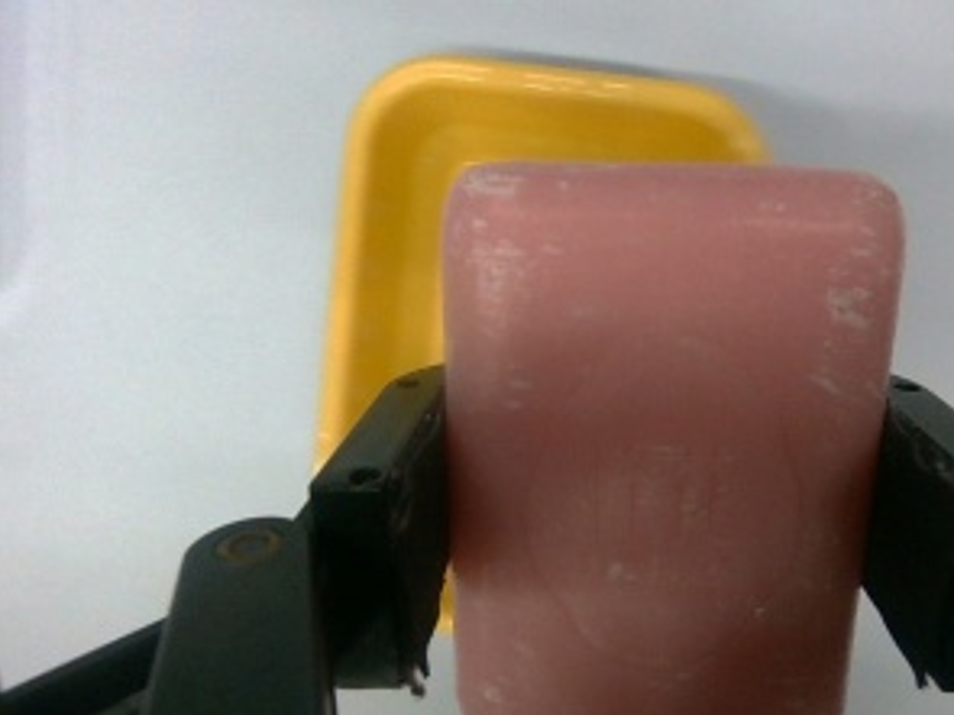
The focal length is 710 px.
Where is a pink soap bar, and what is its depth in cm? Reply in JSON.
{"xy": [671, 292], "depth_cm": 6.7}
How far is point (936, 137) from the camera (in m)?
0.179
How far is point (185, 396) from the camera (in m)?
0.201
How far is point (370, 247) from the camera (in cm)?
16.1
